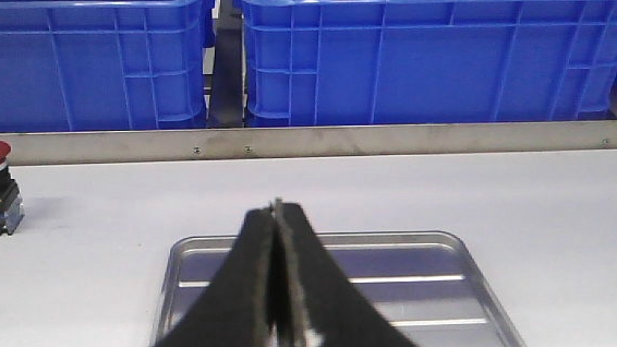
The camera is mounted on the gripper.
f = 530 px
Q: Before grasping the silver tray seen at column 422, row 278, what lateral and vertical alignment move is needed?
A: 116 millimetres to the right, then 197 millimetres down.
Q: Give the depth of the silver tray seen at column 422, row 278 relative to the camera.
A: 405 millimetres.
